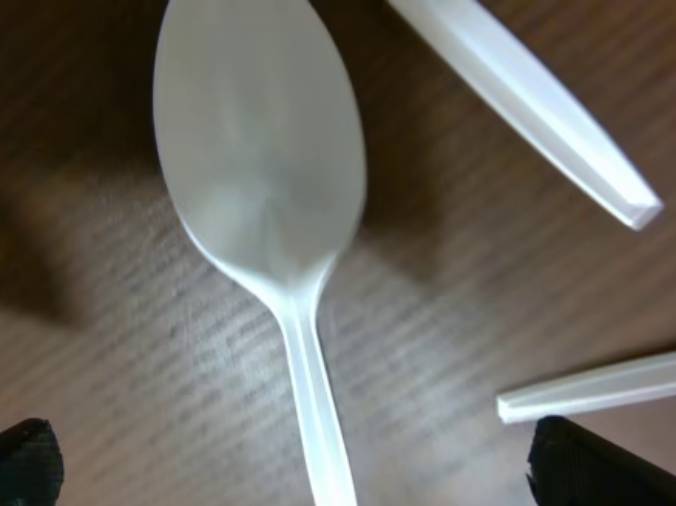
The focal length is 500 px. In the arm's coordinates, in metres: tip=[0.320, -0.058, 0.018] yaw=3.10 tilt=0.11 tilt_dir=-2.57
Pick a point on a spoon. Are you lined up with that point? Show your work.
Spoon: at (261, 148)
Where the gripper would land: (274, 372)
Offset right in the picture ≈ -0.002 m
Offset up in the picture ≈ 0.054 m
Picture right, in the arm's axes = (cos(yaw), sin(yaw)) = (cos(3.10), sin(3.10)) = (-0.999, 0.042)
Picture up, in the arm's axes = (-sin(yaw), cos(yaw)) = (-0.042, -0.999)
Move = offset right · picture right + offset up · picture up = -0.002 · (-0.999, 0.042) + 0.054 · (-0.042, -0.999) = (0.000, -0.054) m
Target = tip + move = (0.320, -0.058) + (0.000, -0.054) = (0.320, -0.112) m
Length of the move = √(0.000² + (-0.054)²) = 0.054 m
Lined up (within 0.02 m)? 0.054 ≥ 0.02, so no
